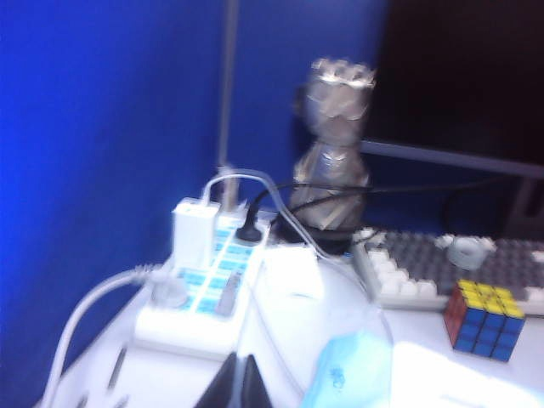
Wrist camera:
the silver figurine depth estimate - 572 mm
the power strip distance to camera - 422 mm
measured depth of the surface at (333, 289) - 504 mm
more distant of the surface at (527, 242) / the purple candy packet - can't see any purple candy packet
